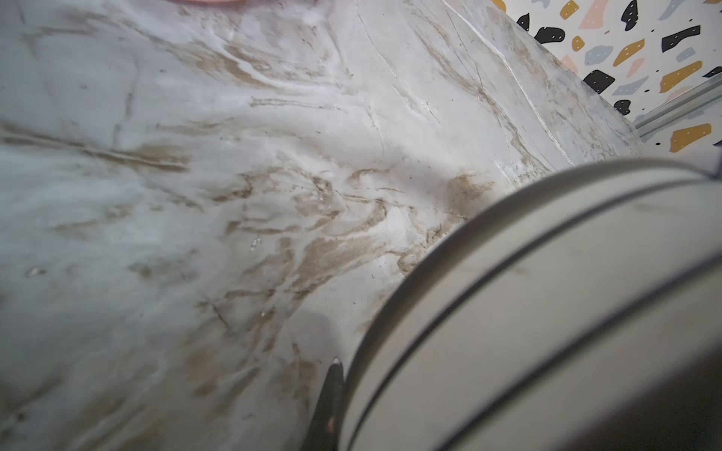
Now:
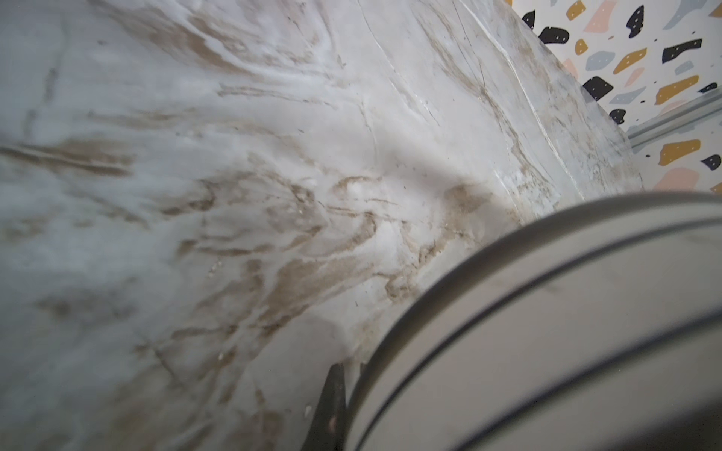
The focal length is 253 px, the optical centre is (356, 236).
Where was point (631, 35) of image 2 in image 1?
[627, 28]
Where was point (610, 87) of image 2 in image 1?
[612, 79]
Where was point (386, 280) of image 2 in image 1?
[398, 257]
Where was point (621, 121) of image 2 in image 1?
[626, 111]
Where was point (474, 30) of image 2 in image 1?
[469, 36]
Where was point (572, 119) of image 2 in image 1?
[573, 112]
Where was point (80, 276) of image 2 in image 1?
[157, 247]
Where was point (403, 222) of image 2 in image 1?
[410, 208]
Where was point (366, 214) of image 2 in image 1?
[377, 201]
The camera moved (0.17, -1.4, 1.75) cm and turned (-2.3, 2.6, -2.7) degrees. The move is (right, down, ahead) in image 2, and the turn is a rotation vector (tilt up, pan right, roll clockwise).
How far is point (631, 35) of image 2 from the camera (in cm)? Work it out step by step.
Match in image 1: (627, 28)
Lens distortion: small, but non-square pixels can throw off triangulation
Estimated depth: about 38.6 cm
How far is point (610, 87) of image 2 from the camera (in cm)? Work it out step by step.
Match in image 1: (612, 79)
Lens distortion: small, but non-square pixels can throw off triangulation
Estimated depth: about 45.7 cm
